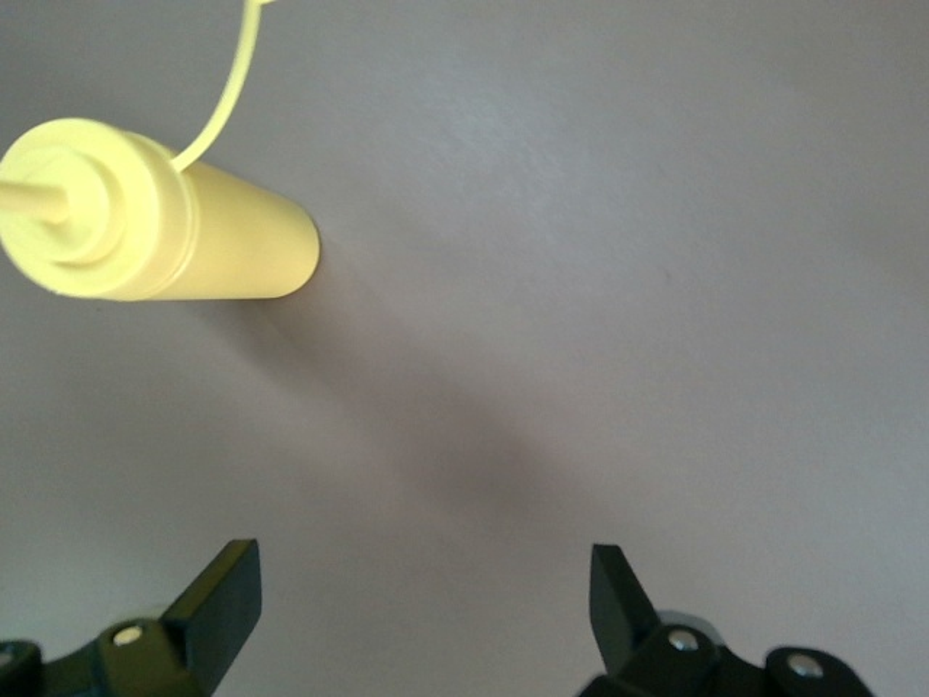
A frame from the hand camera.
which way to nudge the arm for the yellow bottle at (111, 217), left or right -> Left.
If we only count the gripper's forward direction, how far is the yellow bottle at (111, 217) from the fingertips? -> 3.5 cm.
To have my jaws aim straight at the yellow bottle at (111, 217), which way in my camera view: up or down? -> Up.
